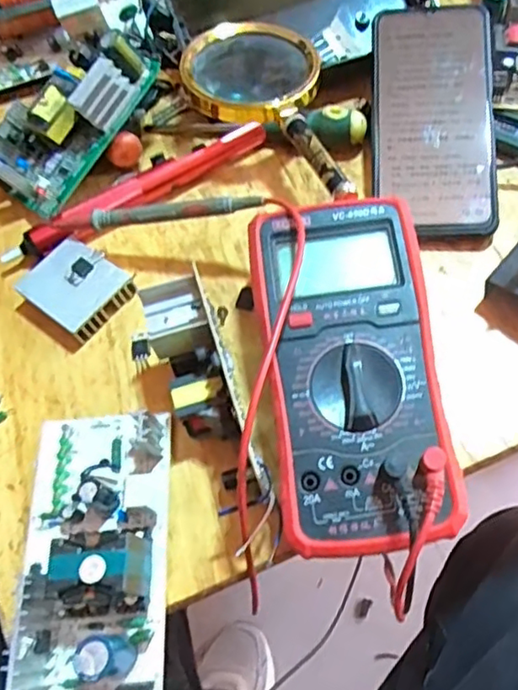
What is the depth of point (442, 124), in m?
0.384
